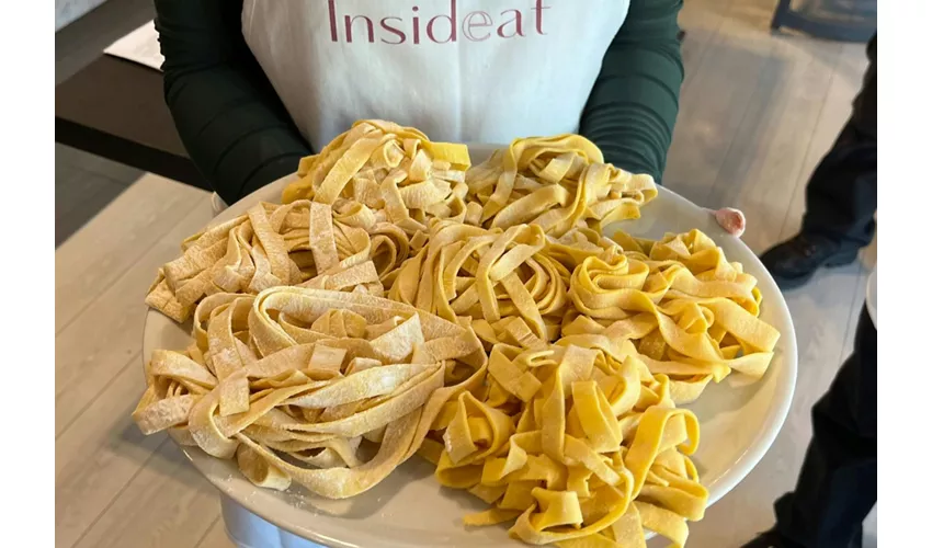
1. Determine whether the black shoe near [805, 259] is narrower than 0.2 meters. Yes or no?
yes
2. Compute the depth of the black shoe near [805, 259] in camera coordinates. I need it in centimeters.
about 285.1 centimeters
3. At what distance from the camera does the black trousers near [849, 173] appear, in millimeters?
about 2727 millimeters
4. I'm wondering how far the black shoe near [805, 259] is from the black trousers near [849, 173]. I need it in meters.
about 0.241 meters
